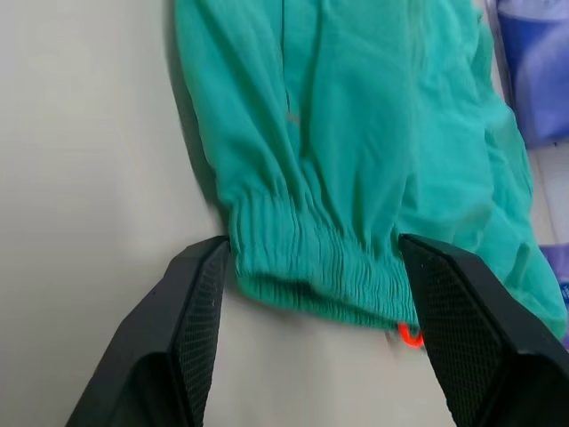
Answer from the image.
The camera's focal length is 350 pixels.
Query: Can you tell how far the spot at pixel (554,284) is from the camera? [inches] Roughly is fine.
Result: Roughly 11 inches.
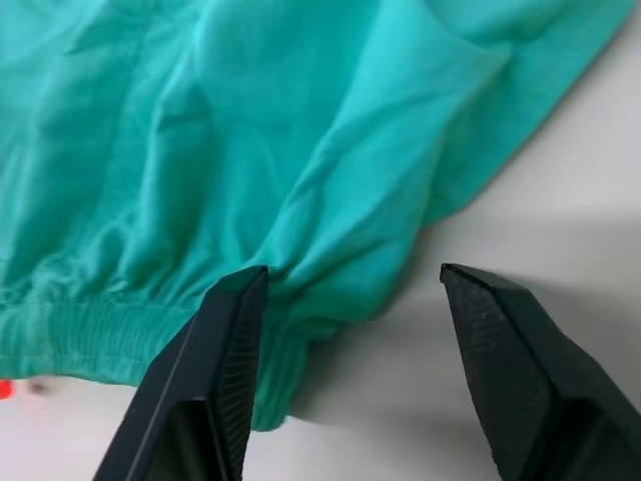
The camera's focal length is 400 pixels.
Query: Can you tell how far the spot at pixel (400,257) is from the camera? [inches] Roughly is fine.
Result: Roughly 4 inches.
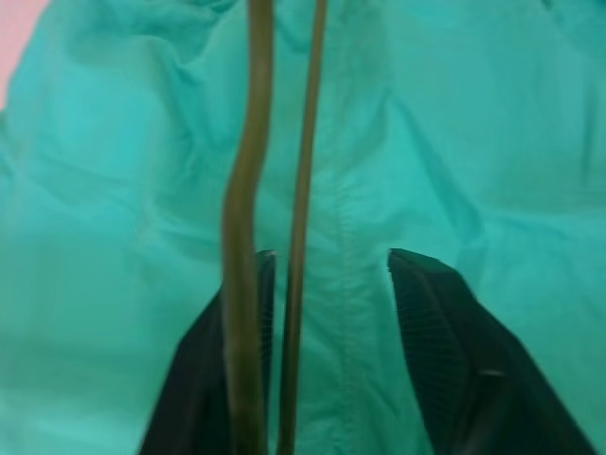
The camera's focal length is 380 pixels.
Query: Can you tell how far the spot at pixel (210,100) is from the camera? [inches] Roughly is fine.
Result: Roughly 6 inches.
